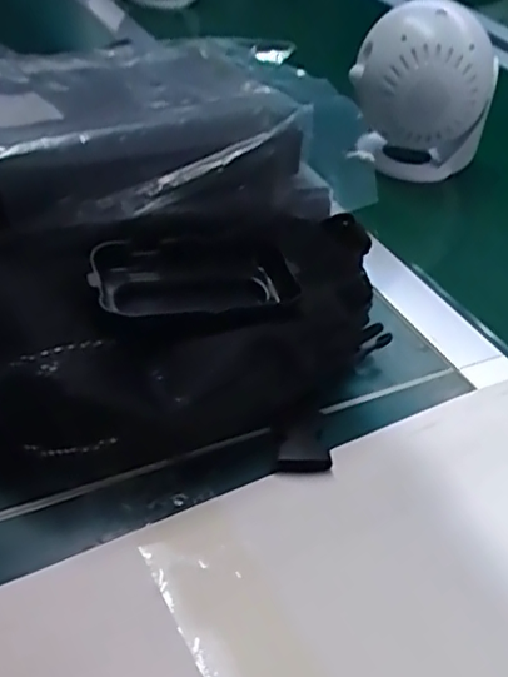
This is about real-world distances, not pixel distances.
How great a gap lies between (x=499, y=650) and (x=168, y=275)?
0.847 ft

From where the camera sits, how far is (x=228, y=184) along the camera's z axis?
43.7 cm

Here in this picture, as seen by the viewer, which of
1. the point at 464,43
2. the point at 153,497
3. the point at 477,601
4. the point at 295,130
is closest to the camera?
the point at 477,601

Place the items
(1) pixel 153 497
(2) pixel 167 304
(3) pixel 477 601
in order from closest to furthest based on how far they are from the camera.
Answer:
1. (3) pixel 477 601
2. (1) pixel 153 497
3. (2) pixel 167 304

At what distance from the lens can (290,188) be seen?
477 millimetres

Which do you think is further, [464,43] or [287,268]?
[464,43]

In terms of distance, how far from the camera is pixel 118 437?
13.23 inches

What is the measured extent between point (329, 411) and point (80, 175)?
189 millimetres

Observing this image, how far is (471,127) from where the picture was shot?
0.609m

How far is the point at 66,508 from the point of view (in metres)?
0.329

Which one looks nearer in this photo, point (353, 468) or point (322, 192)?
point (353, 468)

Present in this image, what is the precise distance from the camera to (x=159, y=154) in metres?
0.420

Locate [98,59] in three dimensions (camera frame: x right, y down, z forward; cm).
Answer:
(-10.7, -19.1, 51.6)

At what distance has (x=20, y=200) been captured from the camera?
1.287ft

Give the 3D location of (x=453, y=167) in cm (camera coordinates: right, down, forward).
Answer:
(17.8, -15.1, 63.4)

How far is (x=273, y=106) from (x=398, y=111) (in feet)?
0.597

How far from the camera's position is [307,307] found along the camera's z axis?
395 mm

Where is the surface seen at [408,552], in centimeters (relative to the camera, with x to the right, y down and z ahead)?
(7.5, 10.4, 32.5)

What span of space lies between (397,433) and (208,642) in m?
0.160

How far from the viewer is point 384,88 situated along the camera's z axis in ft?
1.876

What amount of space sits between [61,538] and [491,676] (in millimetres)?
202

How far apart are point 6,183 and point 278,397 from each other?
0.180 metres

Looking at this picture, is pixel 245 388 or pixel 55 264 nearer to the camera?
pixel 245 388
